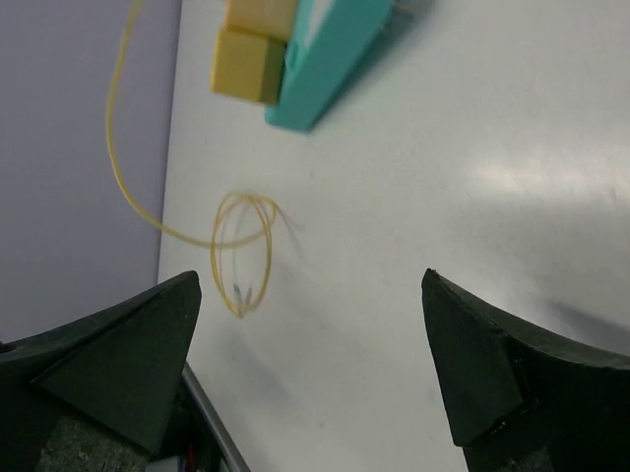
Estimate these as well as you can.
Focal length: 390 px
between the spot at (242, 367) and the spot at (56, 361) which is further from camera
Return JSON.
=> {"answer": "spot at (242, 367)"}
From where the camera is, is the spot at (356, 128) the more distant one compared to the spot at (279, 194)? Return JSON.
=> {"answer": false}
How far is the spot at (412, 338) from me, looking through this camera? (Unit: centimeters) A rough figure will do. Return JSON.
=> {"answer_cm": 20}
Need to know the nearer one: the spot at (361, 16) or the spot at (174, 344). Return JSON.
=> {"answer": "spot at (174, 344)"}
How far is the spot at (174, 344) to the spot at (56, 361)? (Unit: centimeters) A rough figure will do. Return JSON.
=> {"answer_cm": 6}
